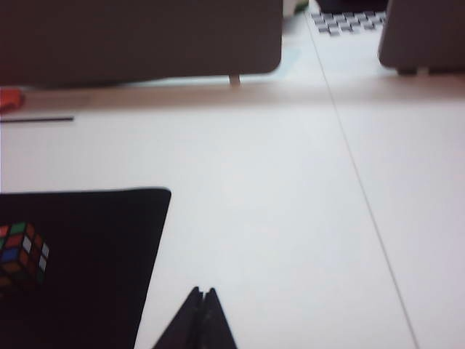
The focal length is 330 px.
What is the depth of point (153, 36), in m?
0.66
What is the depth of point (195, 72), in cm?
71.2
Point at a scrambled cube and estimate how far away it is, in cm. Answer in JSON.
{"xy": [25, 251], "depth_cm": 36.2}
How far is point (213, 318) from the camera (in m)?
0.08
